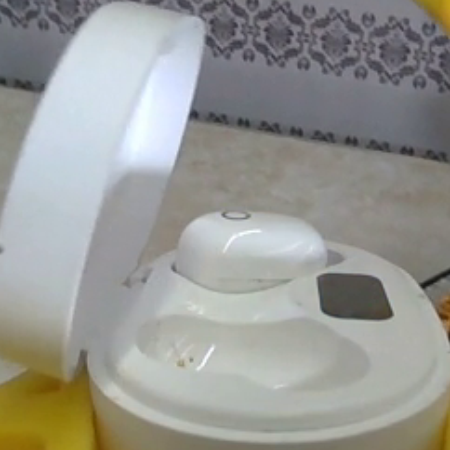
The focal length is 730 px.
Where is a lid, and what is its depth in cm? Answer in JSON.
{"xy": [99, 151], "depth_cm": 6.1}
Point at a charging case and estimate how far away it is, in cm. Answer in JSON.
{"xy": [268, 365], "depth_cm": 7.6}
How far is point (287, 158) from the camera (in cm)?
65.9
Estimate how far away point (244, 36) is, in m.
0.767
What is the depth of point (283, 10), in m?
0.745
